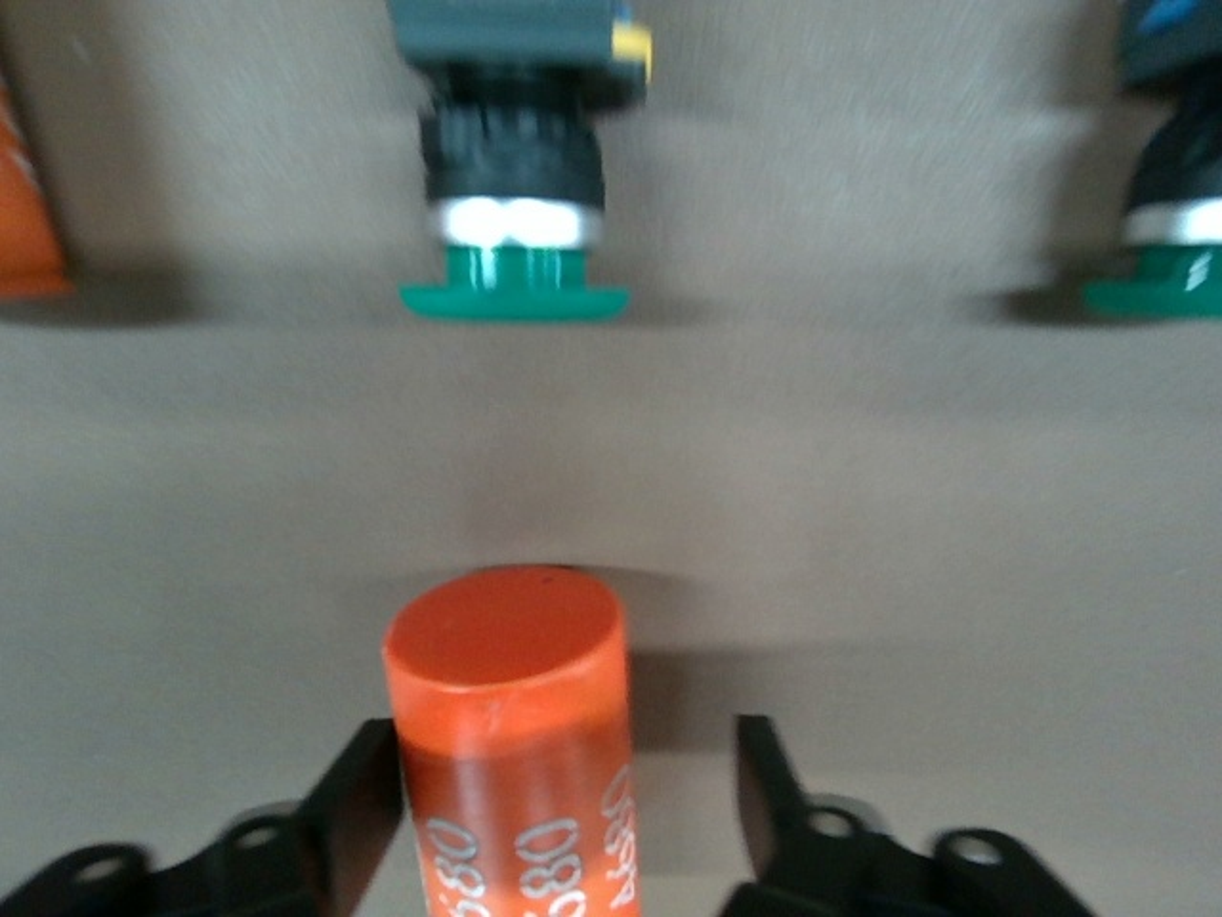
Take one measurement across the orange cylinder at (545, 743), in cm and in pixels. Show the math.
Actual span ≈ 4.2 cm
Edge pixels: (401, 752), (628, 738)
Span in pixels = √((628 − 401)² + (752 − 738)²) = 227 px
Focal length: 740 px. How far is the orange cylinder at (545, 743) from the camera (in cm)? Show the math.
Depth = focal length × actual span / span in pixels = 740 × 4.2 / 227 = 13.7 cm
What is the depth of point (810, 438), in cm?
15.1
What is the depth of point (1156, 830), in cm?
18.0
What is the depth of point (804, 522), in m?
0.16
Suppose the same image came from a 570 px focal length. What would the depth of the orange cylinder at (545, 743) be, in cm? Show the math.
Depth = focal length × actual span / span in pixels = 570 × 4.2 / 227 = 10.5 cm
